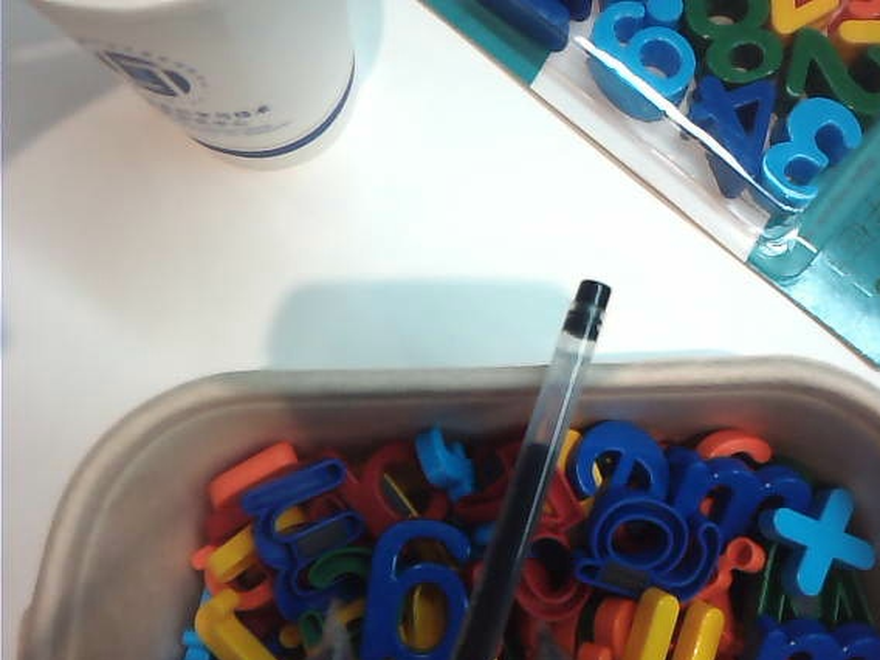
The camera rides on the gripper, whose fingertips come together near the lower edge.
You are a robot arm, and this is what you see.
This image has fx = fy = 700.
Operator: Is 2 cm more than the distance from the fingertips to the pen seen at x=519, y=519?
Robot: no
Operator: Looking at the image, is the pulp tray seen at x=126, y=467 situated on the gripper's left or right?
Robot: left
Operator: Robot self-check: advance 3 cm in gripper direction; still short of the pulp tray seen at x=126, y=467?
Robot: yes
